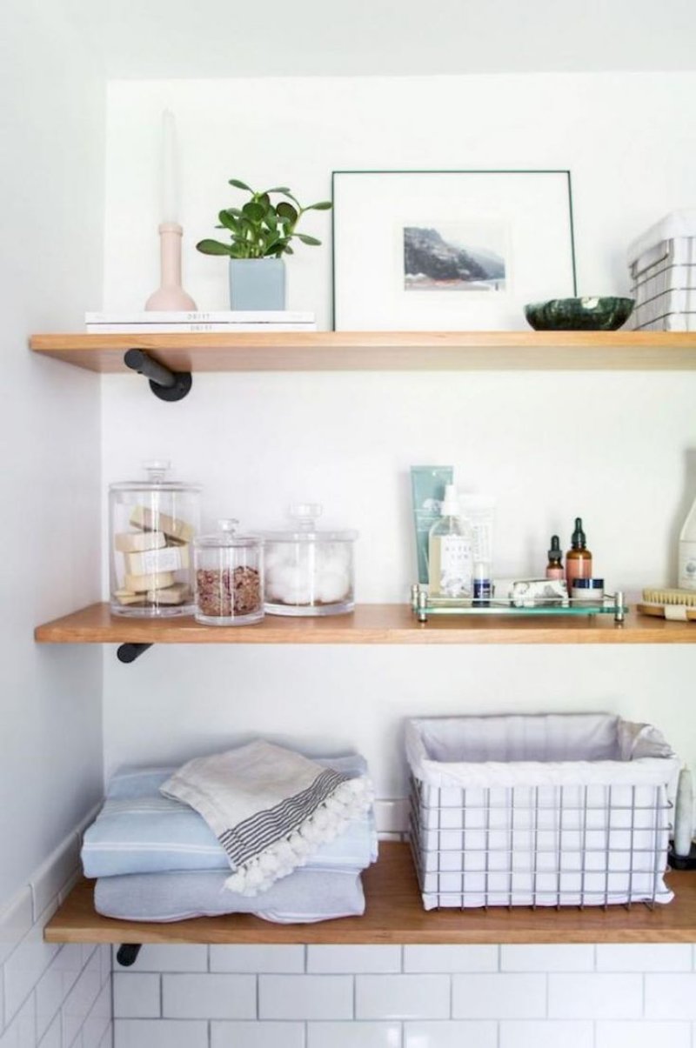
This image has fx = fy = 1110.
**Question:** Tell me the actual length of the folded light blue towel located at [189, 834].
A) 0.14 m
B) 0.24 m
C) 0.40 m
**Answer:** C) 0.40 m

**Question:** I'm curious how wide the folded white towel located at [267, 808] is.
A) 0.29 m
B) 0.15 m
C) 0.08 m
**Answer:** A) 0.29 m

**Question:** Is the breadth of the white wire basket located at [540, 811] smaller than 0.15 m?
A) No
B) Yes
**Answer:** A) No

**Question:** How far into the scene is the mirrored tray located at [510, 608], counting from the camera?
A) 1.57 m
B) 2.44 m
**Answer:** A) 1.57 m

